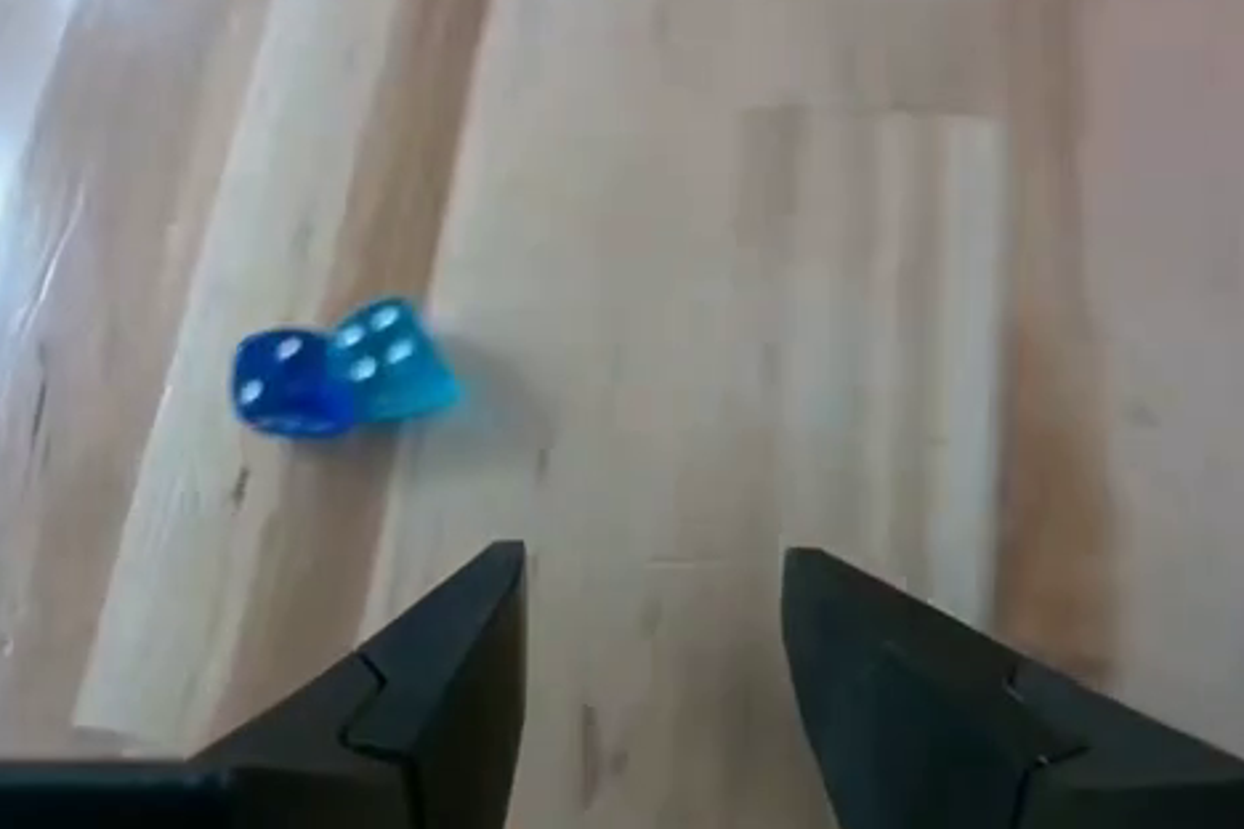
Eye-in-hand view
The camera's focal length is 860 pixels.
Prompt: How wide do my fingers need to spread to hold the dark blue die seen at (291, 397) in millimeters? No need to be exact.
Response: 17mm

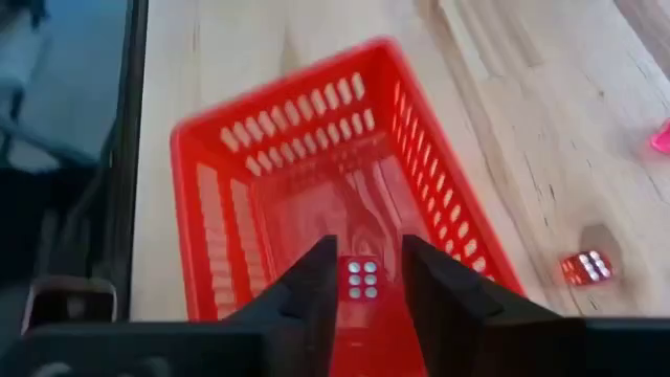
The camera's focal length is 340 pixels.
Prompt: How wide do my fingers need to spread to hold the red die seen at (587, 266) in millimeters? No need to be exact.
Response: 12mm

